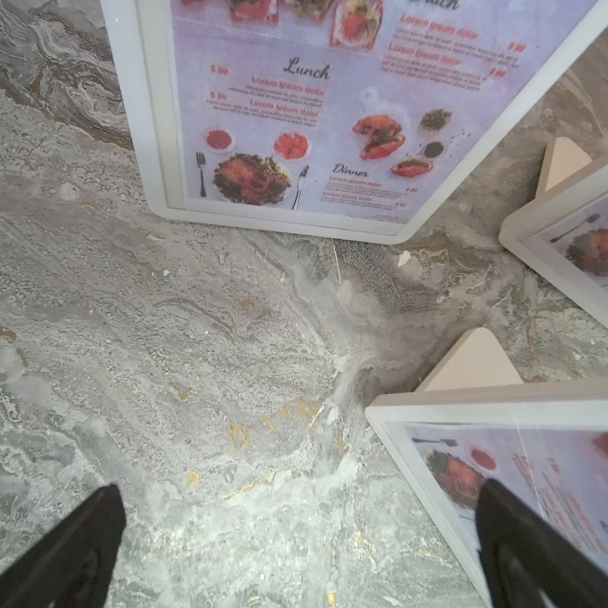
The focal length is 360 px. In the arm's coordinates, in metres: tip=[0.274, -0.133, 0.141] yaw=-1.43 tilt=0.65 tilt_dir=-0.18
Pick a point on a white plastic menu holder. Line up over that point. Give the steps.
White plastic menu holder: at (323, 89)
Where the gripper would land: (249, 413)
Gap right in the picture ≈ 0.017 m
Gap up in the picture ≈ 0.130 m
Picture right, in the arm's axes = (cos(yaw), sin(yaw)) = (cos(-1.43), sin(-1.43)) = (0.140, -0.990)
Picture up, in the arm's axes = (-sin(yaw), cos(yaw)) = (0.990, 0.140)
Move = gap right × picture right + gap up × picture up = 0.017 × (0.140, -0.990) + 0.130 × (0.990, 0.140) = (0.131, 0.001) m
New position = tip + move = (0.274, -0.133) + (0.131, 0.001) = (0.405, -0.132) m
Length of the move = √(0.131² + 0.001²) = 0.131 m
Lined up before moving (within 0.02 m)? 0.131 ≥ 0.02, so no
